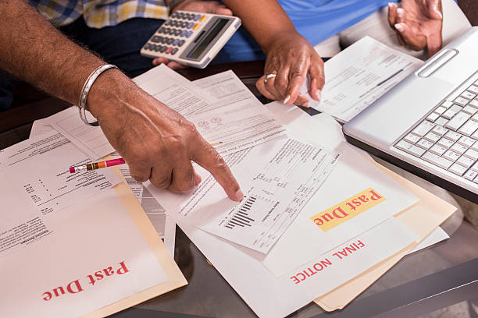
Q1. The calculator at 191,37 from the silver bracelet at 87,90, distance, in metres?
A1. The segment joining the calculator at 191,37 and the silver bracelet at 87,90 has a length of 0.239 m.

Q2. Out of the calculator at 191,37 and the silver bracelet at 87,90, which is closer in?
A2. Between the calculator at 191,37 and the silver bracelet at 87,90, the one that comes first in depth is the silver bracelet.

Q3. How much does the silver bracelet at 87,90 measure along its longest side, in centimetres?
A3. The physical length of the silver bracelet at 87,90 comes to roughly 6.3 cm.

